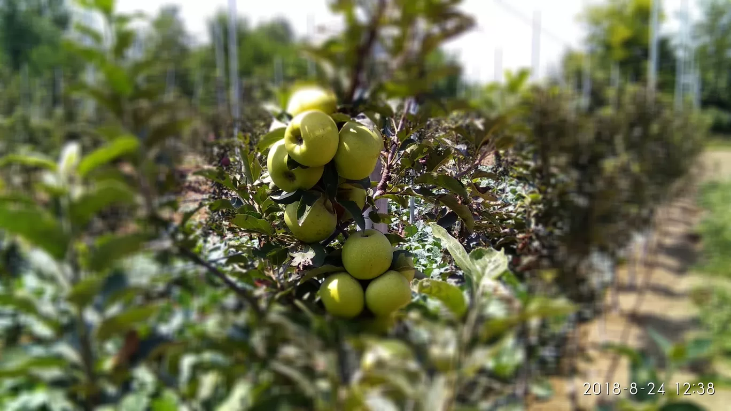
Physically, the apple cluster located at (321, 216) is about 12.6 in in length.
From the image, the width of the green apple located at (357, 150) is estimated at 2.8 in.
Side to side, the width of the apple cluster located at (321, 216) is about 4.5 in.
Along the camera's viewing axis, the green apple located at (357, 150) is 34.8 in out.
